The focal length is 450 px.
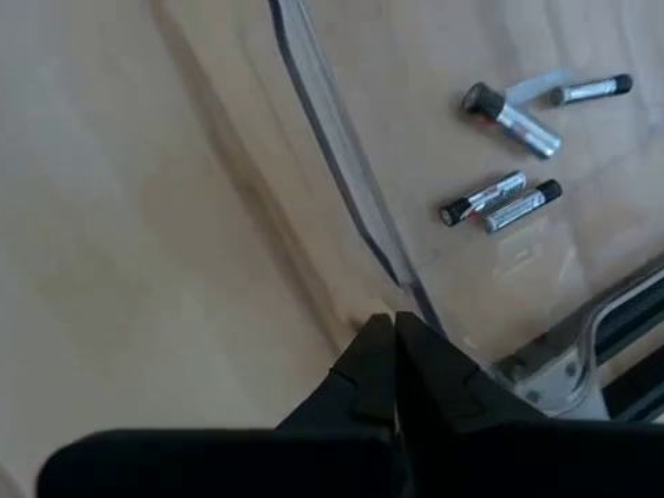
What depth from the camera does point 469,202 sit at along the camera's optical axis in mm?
207

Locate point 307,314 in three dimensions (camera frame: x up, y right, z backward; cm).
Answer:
(-2.9, -1.0, -19.6)

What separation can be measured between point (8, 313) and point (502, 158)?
8.47 inches

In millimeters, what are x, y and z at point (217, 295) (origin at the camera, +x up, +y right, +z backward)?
(-19, -46, -185)

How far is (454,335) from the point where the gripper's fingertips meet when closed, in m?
0.121

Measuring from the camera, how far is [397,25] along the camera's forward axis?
191 mm

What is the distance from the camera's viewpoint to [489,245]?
217 millimetres

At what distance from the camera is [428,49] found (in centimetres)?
19.6

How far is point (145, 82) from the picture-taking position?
16.7cm

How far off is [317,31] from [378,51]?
0.089ft

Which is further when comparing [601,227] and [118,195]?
[601,227]

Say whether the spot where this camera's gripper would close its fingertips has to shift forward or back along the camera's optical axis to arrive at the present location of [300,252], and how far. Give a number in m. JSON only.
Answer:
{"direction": "forward", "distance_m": 0.083}

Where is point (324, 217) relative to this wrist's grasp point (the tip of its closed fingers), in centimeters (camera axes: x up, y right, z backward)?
(3.2, -1.6, -8.4)

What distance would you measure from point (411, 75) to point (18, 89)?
0.149 metres

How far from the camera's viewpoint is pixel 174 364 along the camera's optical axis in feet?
0.602

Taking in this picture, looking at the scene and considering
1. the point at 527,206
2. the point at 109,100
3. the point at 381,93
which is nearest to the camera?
the point at 109,100

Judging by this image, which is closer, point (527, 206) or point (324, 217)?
point (324, 217)

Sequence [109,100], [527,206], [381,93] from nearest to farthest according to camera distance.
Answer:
[109,100]
[381,93]
[527,206]

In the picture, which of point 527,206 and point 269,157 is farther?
point 527,206

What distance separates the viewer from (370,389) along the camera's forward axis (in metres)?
0.067

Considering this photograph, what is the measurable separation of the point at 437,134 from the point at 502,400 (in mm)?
159

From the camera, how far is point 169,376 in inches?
7.22

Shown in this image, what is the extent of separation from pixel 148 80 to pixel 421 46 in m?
0.113

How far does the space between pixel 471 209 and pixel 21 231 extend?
0.182 metres

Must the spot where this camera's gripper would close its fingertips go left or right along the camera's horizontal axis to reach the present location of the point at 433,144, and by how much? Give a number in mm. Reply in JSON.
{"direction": "right", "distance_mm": 33}

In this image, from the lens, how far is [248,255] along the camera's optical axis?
0.186m

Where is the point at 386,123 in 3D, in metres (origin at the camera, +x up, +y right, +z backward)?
(0.054, 0.024, -0.195)
